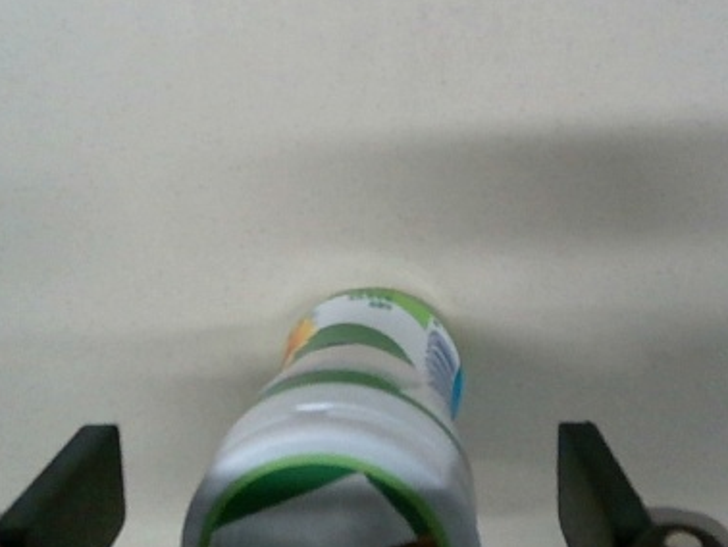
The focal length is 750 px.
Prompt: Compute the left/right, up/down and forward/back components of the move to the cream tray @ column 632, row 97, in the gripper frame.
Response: Right: 7.4 cm, up: 6.8 cm, forward: 5.2 cm.

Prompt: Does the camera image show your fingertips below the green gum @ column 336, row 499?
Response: No.

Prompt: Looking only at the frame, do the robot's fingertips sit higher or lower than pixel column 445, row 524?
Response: Higher.

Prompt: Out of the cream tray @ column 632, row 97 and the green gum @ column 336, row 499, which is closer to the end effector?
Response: The green gum.

